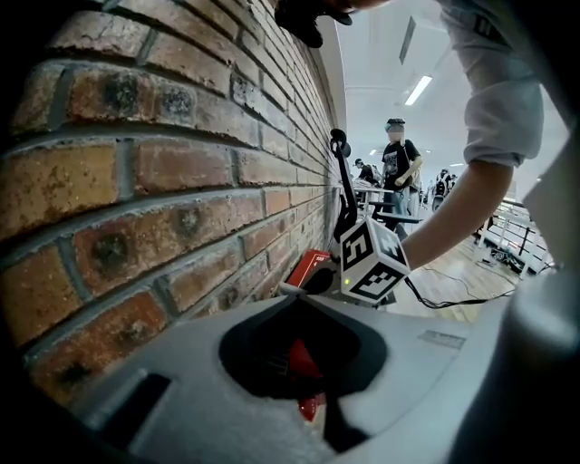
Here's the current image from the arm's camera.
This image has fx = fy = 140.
the surface at (245,220) depth from viewpoint - 201 mm
the surface at (370,142) depth from viewpoint - 3157 mm
the surface at (359,190) depth from viewpoint - 1251 mm
the surface at (299,250) depth from viewpoint - 480 mm
the surface at (313,172) depth from viewpoint - 560 mm
the surface at (373,246) depth from viewpoint - 133 mm
camera-to-surface at (400,173) distance - 1162 mm
the surface at (299,250) ↔ the surface at (359,190) distance - 1100 mm
